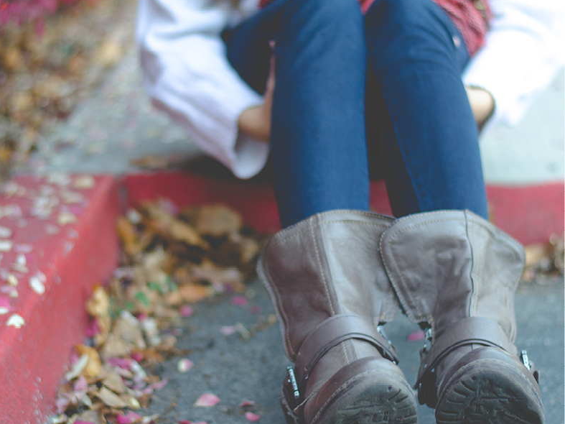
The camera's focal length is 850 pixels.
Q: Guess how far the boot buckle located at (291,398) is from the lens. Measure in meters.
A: 0.892 meters
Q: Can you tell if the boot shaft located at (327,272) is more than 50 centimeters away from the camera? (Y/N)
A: Y
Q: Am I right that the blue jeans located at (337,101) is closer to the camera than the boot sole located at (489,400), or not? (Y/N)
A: N
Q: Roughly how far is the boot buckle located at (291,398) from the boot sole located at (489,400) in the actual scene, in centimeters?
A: 20.1 centimeters
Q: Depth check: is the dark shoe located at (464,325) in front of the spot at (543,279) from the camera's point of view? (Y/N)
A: Y
